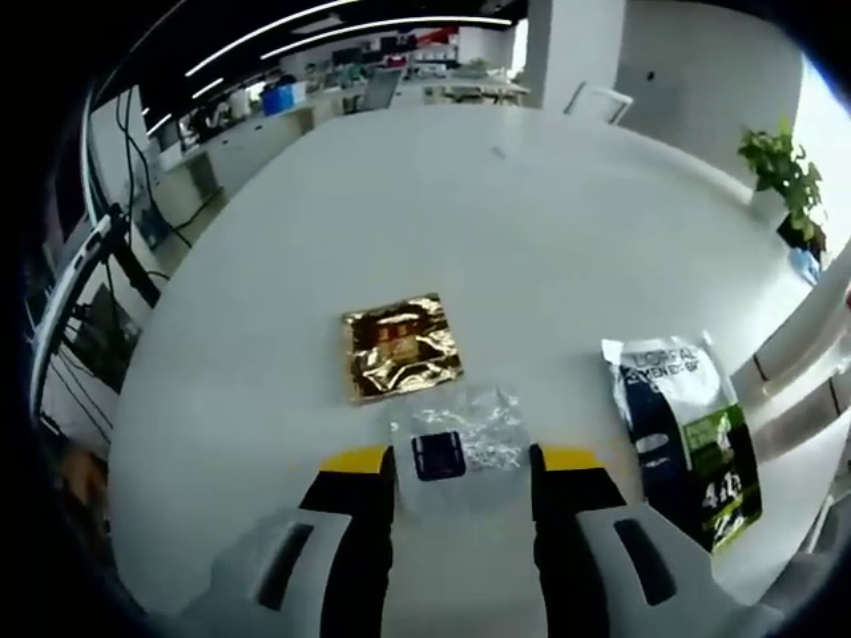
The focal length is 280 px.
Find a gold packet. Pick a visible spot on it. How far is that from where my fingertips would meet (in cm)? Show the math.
Where the fingertips would meet: at (447, 435), depth ≈ 12.4 cm
Gold packet: at (400, 344), depth ≈ 15.8 cm
Forward = object depth - fingertip depth = 15.8 - 12.4 = 3.4 cm
Right of the fingertips ≈ -2.7 cm
Down from the fingertips ≈ -4.0 cm
Total distance = √(forward² + right² + down²) = √(3.4² + (-2.7)² + (-4.0)²) = 5.9 cm
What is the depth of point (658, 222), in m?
0.260
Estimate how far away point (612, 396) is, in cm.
13.6
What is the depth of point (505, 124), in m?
0.500
